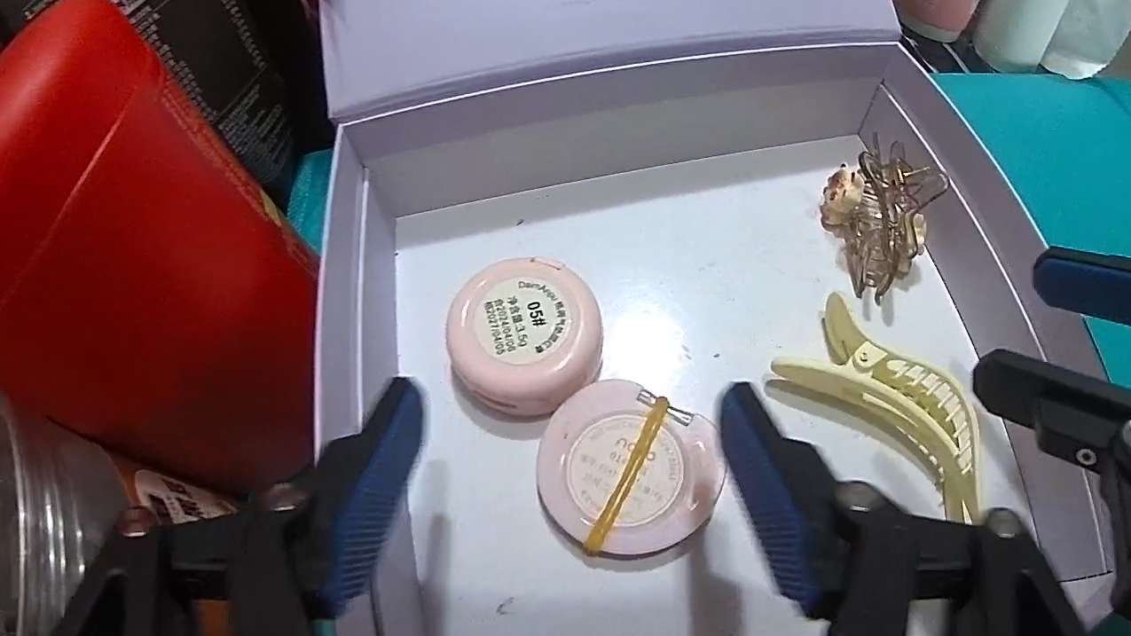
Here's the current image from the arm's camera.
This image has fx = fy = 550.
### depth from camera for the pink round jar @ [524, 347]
160 mm

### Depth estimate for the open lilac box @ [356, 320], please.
155 mm

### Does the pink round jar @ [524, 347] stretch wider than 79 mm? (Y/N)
N

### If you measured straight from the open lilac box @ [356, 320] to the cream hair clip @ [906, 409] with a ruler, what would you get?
174 mm

